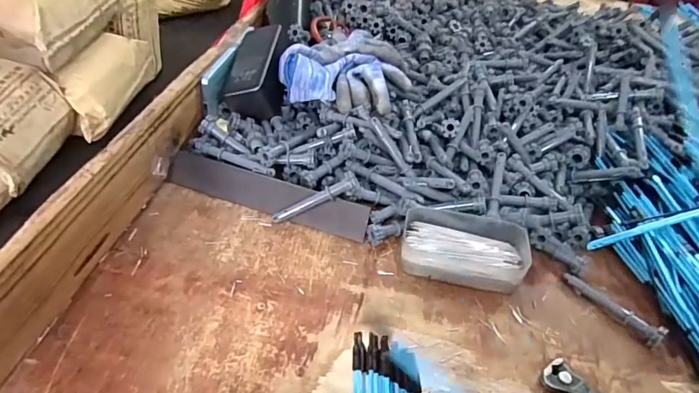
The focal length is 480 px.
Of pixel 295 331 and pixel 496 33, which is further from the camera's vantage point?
pixel 496 33

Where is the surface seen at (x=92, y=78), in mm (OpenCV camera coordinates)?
(-973, -445, 1802)

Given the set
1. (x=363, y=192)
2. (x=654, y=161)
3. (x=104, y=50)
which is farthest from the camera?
(x=104, y=50)

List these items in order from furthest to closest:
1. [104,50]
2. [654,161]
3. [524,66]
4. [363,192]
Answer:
[104,50], [524,66], [654,161], [363,192]

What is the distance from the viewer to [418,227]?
19.23 inches

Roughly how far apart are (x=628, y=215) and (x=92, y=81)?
1862 mm

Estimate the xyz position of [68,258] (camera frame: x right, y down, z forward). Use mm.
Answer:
(-227, 50, 384)

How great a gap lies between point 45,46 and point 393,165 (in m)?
1.557

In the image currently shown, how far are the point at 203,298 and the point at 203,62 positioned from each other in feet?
0.974

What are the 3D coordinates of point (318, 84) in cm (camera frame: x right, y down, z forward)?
(-3.5, -12.7, 54.2)

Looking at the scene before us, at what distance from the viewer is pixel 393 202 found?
504 millimetres

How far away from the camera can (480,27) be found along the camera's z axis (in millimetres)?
771

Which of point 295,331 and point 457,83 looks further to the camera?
point 457,83

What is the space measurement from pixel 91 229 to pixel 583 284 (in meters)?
0.456

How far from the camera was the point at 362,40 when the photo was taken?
593 mm

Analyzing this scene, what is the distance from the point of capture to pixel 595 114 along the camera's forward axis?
591 mm

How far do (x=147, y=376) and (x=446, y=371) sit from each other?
23.3cm

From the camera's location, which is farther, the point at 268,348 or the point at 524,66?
the point at 524,66

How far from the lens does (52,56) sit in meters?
1.627

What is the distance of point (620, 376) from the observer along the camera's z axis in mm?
398

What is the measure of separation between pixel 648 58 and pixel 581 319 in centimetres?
45.9

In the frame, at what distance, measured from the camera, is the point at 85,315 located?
394 mm

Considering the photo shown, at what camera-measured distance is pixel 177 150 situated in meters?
0.535
